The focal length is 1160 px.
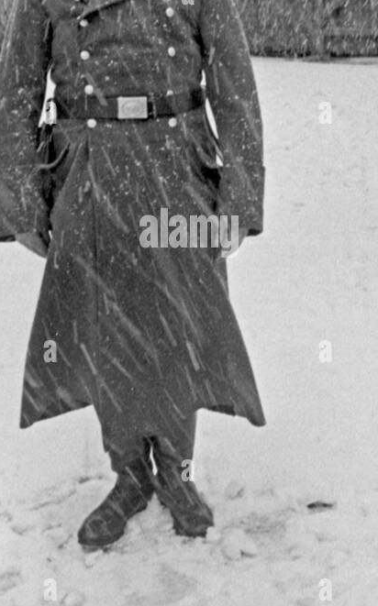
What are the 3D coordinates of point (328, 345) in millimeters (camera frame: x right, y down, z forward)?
(570, 172, 4736)

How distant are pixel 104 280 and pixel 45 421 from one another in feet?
4.16

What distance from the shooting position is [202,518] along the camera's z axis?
3.35 m

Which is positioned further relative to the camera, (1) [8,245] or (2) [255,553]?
(1) [8,245]

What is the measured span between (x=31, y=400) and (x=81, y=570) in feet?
1.60

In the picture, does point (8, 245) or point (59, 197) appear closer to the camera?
point (59, 197)

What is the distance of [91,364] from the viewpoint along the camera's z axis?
10.7 ft

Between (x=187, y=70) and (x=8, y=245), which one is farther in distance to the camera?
(x=8, y=245)

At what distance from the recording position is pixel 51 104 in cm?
331

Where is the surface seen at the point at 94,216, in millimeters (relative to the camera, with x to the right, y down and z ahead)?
(-259, -235, 3155)

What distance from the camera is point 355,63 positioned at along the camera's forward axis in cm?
1041

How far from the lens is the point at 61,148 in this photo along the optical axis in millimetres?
3192

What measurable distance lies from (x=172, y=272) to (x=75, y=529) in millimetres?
830

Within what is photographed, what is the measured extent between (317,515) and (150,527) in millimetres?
497

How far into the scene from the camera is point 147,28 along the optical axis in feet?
9.98

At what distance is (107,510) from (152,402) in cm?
36

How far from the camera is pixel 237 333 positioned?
3.27 meters

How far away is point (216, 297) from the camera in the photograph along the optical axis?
323 cm

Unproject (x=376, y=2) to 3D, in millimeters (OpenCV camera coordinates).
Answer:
(1755, -2815, 10797)

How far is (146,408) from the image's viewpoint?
326cm

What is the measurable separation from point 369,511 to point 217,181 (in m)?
1.09
